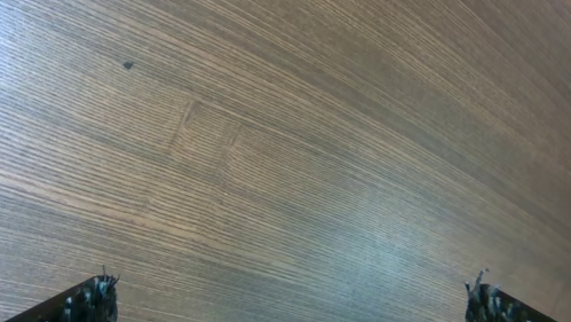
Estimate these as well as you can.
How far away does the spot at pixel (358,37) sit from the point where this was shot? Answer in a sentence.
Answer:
That's 30.1 centimeters.
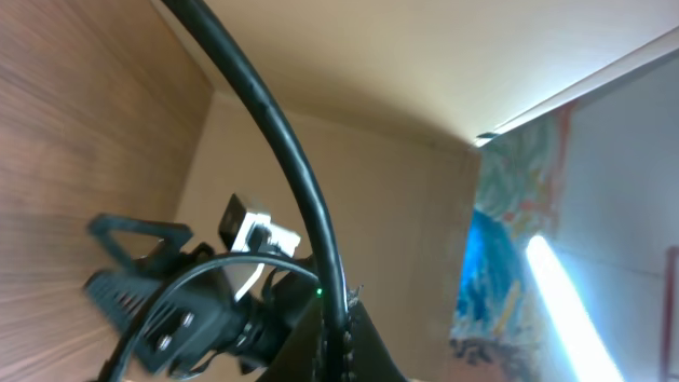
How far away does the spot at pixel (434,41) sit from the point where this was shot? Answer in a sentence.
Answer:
That's 54.0 centimeters.
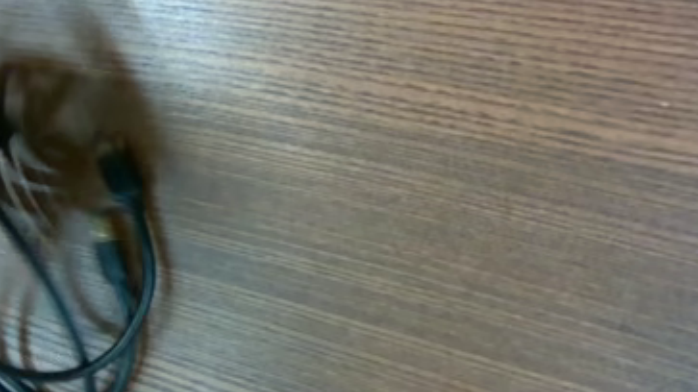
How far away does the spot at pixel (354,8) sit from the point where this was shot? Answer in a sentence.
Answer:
That's 23.4 centimeters.
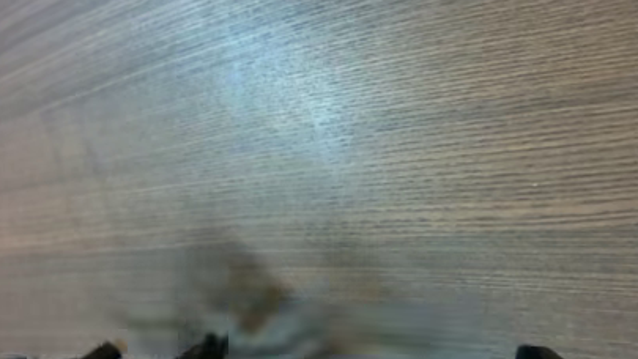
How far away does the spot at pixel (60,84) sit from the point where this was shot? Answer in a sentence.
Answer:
That's 35.7 centimeters.
